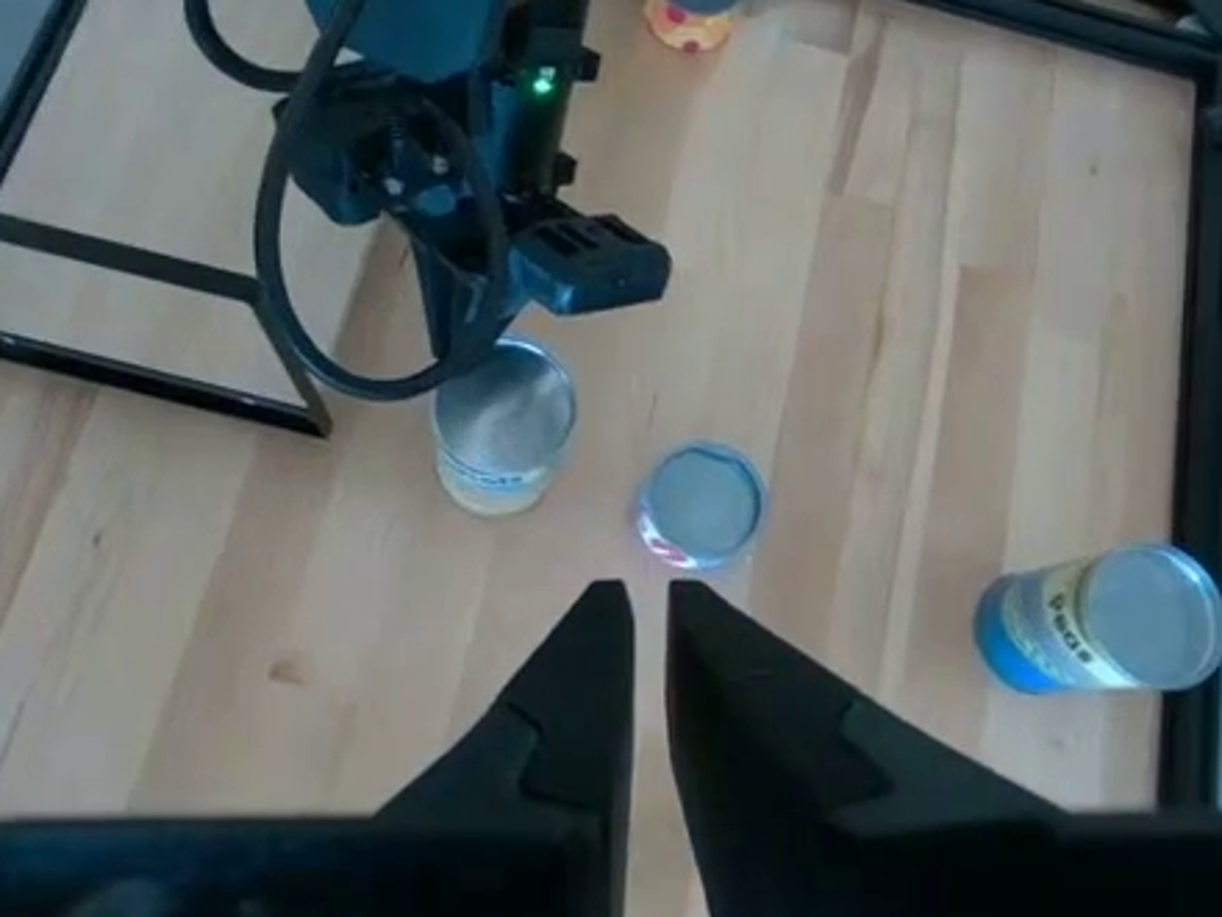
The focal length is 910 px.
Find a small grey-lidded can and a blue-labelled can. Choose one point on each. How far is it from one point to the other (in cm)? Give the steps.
Small grey-lidded can: at (504, 407), depth ~ 41.7 cm
Blue-labelled can: at (1095, 621), depth ~ 41.5 cm
Gap across the image ~ 29.1 cm
Depth gap = 41.7 - 41.5 = 0.2 cm
Straight-line distance = sqrt(gap across the image**2 + depth gap**2) = sqrt(29.1**2 + 0.2**2) = 29.1 cm
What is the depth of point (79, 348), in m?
0.459
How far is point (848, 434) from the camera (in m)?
0.531
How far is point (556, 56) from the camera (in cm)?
33.5
